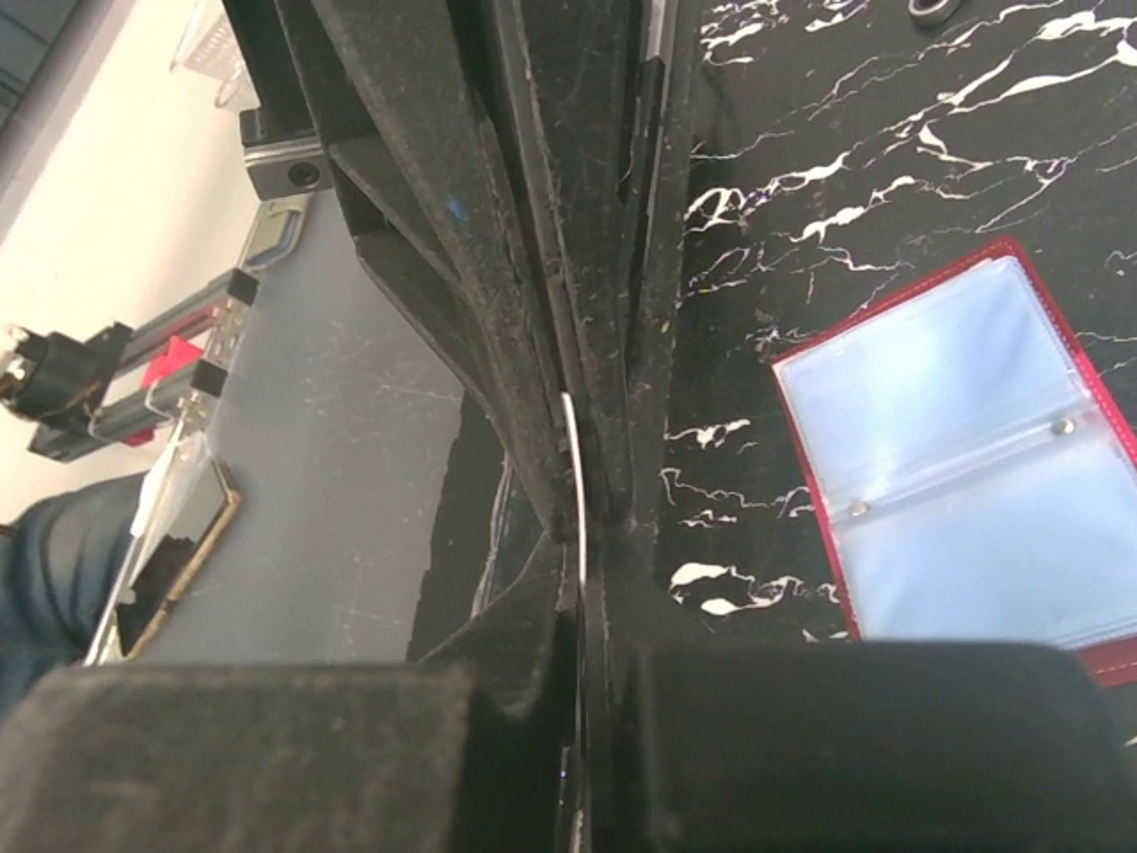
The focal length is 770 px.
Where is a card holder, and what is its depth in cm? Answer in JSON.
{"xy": [1006, 532], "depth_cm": 24.4}
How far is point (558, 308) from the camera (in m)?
0.108
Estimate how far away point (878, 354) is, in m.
0.294
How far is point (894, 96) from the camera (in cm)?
35.7
